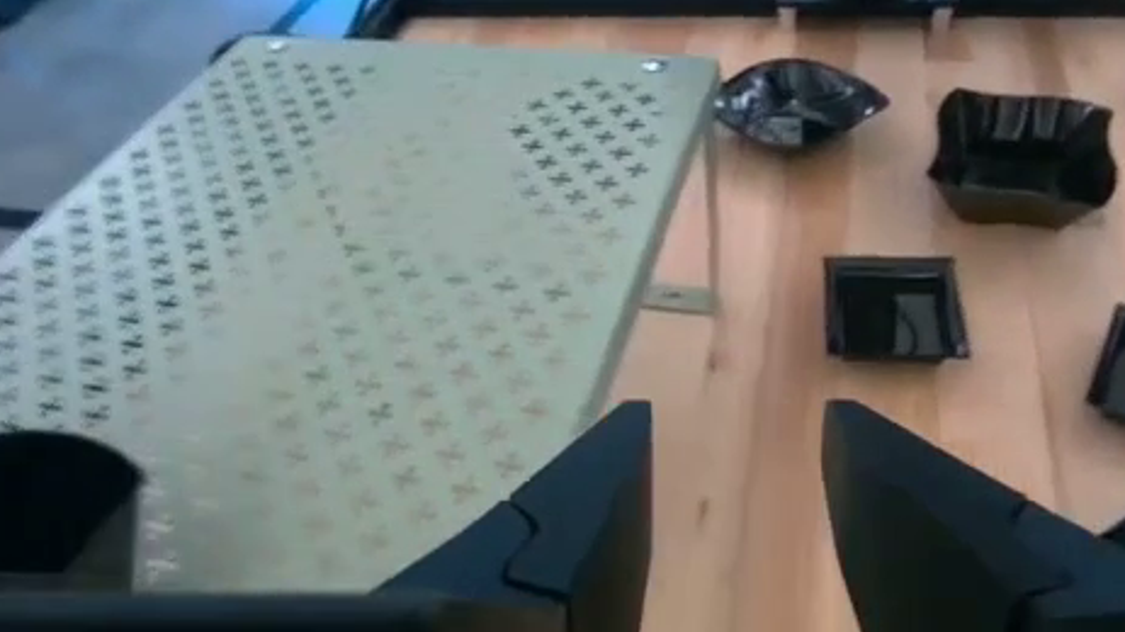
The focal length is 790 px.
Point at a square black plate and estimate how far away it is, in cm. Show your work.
Pixel: (895, 309)
Edge pixels: (827, 309), (960, 309)
Span in the image = 960 − 827 = 133 px
True span ≈ 6.1 cm
Depth = focal length × true span ÷ span in the image = 790 × 6.1 ÷ 133 = 36.2 cm
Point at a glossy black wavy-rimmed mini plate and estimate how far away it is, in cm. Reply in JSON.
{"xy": [1024, 171], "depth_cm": 41.8}
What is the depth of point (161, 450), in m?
0.200
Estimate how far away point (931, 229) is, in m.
0.417
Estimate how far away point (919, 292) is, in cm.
37.5
